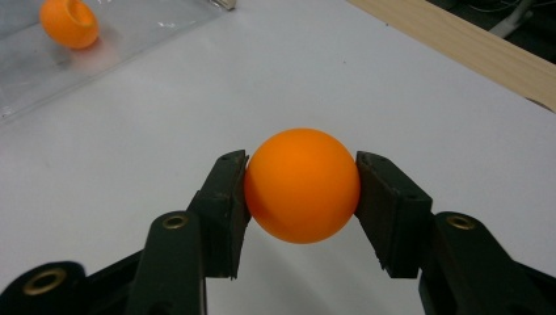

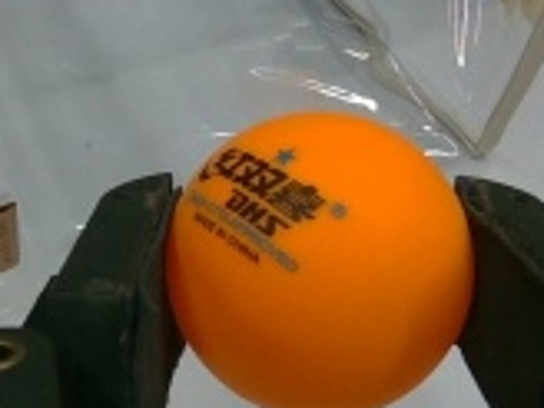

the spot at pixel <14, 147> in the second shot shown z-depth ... 0.303 meters.
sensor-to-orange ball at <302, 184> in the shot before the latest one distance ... 0.075 meters.
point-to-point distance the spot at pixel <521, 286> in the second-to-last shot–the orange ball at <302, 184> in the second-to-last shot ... 0.047 meters.
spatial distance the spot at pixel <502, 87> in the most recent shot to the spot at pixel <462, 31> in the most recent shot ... 0.096 meters.
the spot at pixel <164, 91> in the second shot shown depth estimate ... 0.337 meters.
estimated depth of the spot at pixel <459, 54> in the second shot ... 0.388 meters.
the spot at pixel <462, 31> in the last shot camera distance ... 0.402 meters.
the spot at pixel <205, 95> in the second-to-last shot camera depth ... 0.227 meters.
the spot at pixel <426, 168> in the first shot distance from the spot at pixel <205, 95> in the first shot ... 0.172 meters.
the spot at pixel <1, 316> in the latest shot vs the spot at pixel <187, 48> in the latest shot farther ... The spot at pixel <187, 48> in the latest shot.
